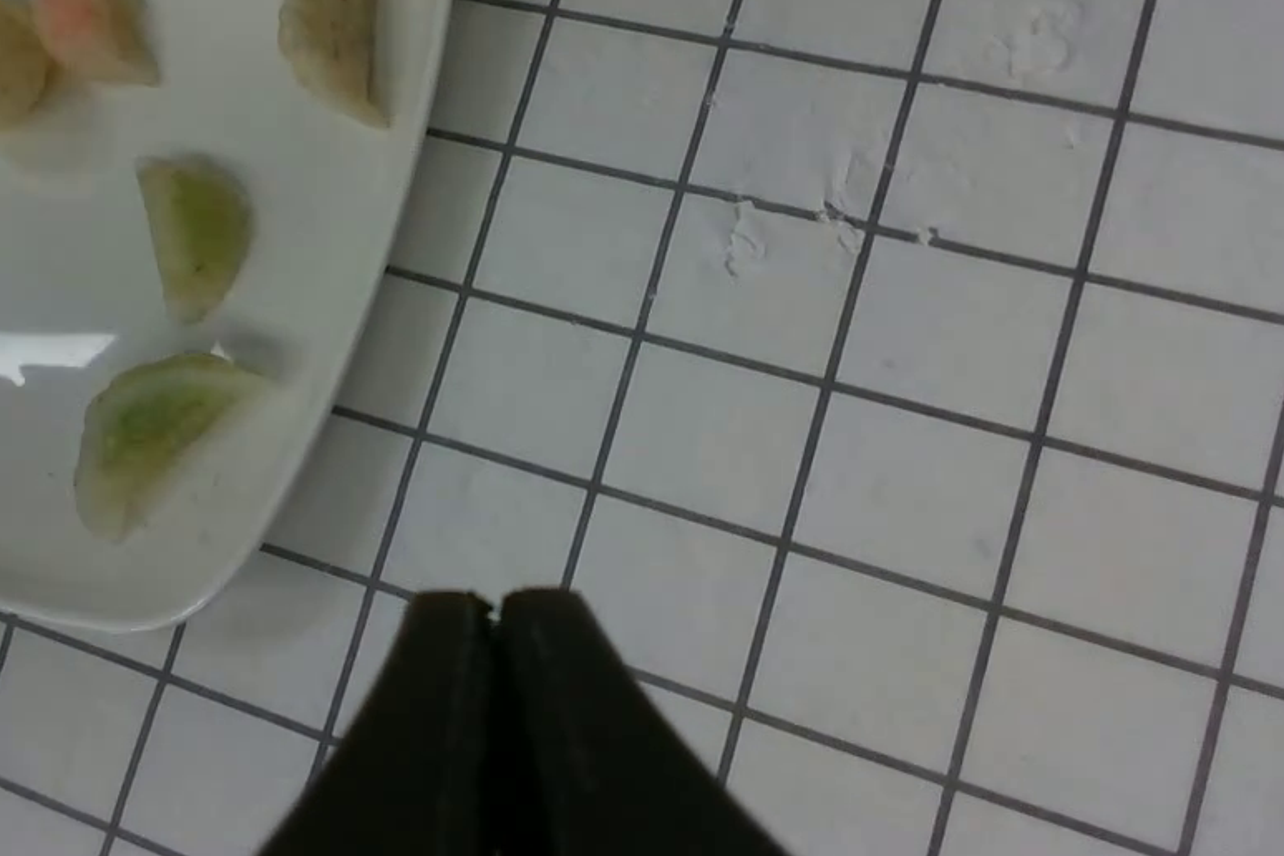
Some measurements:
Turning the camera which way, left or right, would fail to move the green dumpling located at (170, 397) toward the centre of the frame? right
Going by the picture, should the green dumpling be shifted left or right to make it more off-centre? left
